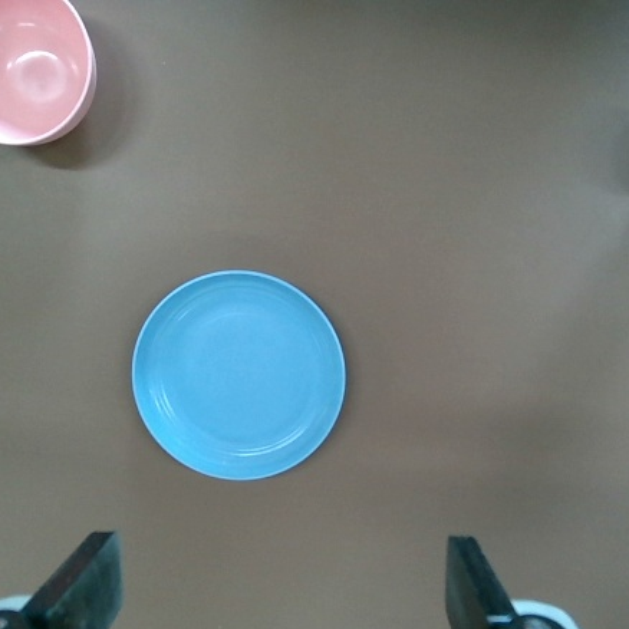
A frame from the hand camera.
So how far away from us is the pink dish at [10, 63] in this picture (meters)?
about 0.492 meters
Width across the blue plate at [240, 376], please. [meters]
about 0.202 meters
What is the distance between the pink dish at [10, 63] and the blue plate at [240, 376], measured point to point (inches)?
about 13.7 inches
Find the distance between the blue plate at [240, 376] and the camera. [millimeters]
about 541 millimeters
